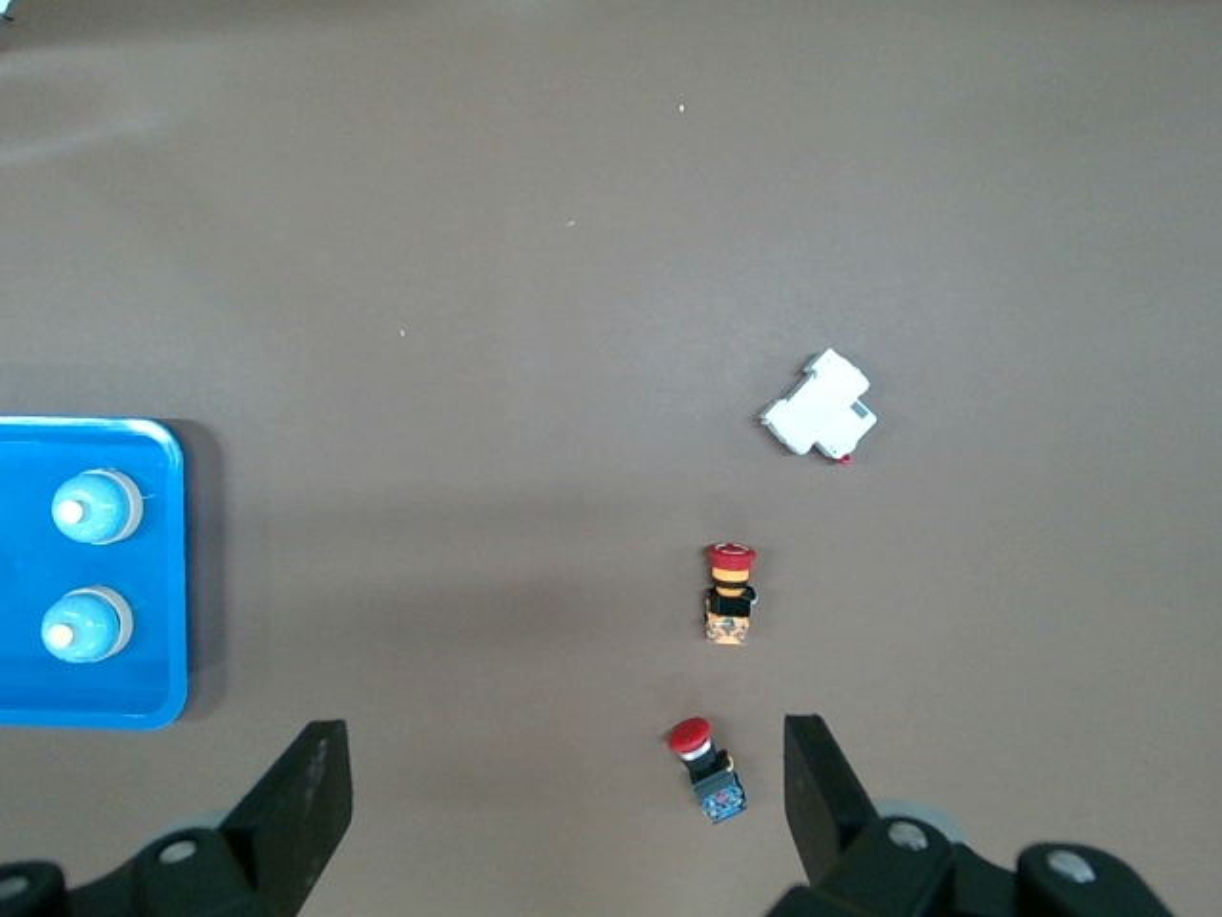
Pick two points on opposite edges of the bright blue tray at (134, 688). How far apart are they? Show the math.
Real size ≈ 26.0 cm
Edges: (93, 419), (93, 726)
Size in pixels = 726 - 419 = 307 px
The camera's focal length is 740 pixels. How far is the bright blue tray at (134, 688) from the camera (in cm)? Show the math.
Depth = focal length * real size / size in pixels = 740 * 26.0 / 307 = 62.7 cm
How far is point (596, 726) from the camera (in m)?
0.63
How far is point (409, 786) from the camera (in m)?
0.64
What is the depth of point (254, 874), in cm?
11.0
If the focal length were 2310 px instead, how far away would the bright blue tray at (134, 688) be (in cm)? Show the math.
Depth = focal length * real size / size in pixels = 2310 * 26.0 / 307 = 195.6 cm
